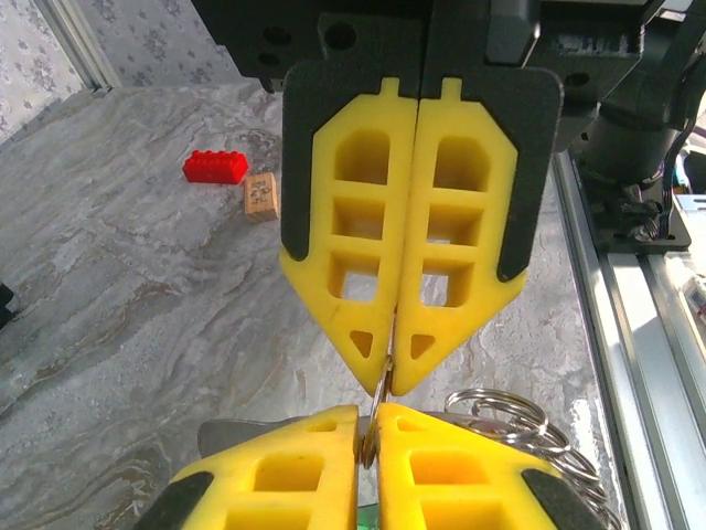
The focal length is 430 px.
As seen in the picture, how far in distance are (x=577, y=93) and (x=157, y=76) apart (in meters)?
0.82

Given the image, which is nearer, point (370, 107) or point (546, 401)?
point (370, 107)

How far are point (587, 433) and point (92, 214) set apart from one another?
502 mm

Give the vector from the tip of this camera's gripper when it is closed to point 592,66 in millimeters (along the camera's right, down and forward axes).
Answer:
(55, -83, 10)

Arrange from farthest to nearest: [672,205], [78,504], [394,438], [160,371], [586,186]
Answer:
[586,186], [672,205], [160,371], [78,504], [394,438]

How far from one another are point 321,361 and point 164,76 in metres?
0.68

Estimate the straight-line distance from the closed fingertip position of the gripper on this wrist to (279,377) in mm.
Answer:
229

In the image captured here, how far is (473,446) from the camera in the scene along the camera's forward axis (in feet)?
0.23

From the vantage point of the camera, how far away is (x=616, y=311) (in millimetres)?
314

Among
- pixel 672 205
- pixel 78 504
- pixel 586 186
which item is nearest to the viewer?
pixel 78 504

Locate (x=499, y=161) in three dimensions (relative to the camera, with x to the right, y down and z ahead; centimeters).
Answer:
(2.7, -2.0, 8.3)

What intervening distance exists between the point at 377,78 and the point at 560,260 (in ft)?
1.03

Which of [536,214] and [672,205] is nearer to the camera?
[536,214]

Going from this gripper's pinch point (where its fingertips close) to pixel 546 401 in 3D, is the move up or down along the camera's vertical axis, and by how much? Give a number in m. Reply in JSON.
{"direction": "down", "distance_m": 0.052}

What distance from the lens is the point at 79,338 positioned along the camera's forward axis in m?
0.35

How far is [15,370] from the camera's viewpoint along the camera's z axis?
34.1cm

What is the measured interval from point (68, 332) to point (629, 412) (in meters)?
0.42

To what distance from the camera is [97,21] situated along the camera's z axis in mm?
704

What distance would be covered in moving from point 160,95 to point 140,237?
1.075ft

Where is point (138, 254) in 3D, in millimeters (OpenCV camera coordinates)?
(-212, -11, 415)

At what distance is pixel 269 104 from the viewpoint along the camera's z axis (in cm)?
58.9

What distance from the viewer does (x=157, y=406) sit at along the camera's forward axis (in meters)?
0.31

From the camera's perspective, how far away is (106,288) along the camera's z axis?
0.39 metres

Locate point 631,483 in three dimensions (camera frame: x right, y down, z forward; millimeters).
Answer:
(153, 122, 240)

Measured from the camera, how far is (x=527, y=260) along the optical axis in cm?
8.7

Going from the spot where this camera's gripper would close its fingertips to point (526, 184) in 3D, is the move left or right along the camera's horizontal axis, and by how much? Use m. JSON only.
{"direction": "right", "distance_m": 0.031}

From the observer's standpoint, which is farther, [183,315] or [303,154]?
[183,315]
